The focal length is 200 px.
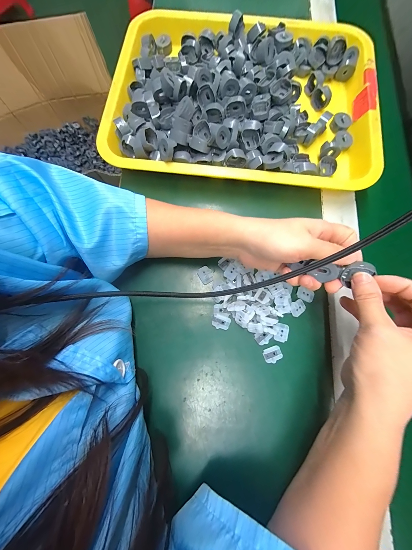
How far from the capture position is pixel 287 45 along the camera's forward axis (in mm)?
305

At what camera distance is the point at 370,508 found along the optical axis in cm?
14.6

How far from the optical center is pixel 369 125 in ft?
0.926

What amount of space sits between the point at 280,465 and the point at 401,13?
2036 mm

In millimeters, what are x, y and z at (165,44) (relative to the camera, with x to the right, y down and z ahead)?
(-70, -394, 346)

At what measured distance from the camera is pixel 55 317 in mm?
186

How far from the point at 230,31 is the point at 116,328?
0.468 meters

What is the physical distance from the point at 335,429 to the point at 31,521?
0.717ft

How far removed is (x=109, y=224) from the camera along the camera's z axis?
21.2 cm

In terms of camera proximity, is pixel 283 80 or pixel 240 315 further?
pixel 283 80

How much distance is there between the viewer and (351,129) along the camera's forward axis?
305 millimetres

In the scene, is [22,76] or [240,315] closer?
[240,315]

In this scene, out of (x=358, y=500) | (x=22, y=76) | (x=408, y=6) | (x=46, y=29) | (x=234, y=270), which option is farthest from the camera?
(x=408, y=6)

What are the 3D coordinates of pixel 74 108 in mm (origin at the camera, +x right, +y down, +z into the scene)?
(-562, -710, 864)

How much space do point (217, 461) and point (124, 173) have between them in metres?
0.380

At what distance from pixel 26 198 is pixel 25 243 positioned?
0.040m

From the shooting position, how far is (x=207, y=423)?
8.97 inches

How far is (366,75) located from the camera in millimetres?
302

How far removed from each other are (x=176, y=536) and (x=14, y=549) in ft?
0.440

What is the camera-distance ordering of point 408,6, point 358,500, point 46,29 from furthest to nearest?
point 408,6
point 46,29
point 358,500

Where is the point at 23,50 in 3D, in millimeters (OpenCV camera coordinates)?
(-658, -809, 731)

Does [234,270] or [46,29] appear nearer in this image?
[234,270]

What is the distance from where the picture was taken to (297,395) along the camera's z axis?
0.784 feet
